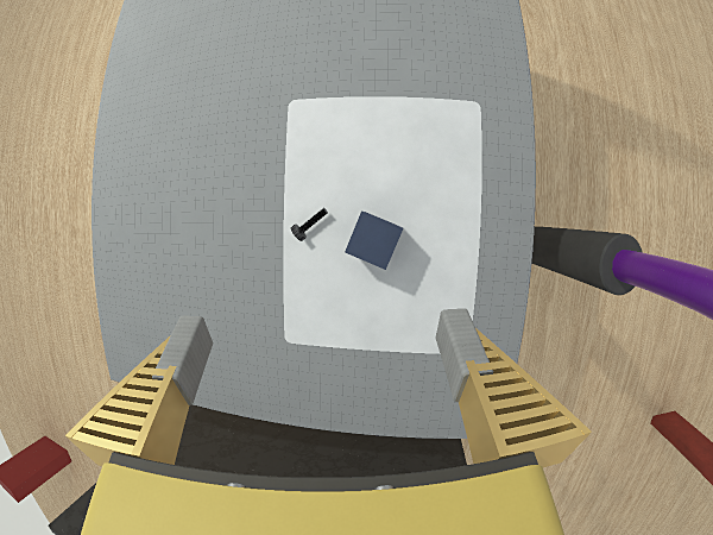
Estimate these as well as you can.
distance the point at <76, 127> and the block at pixel <373, 239>
Spell it out.
two hundred one centimetres
distance the point at <706, 214> and the bolt at pixel <307, 225>
Spell it out.
one hundred eighty-seven centimetres
distance the point at <340, 212> and the point at <565, 121>
Spell it out.
one hundred fifteen centimetres
distance the point at <660, 459> and the point at <364, 192>
Spell it out.
two hundred thirty-one centimetres
Please report the distance between the lens and the bolt at pixel <307, 225>. Spell it out.
forty-three centimetres
Estimate the distance between the camera and the point at <132, 25>. Spell it out.
forty-three centimetres
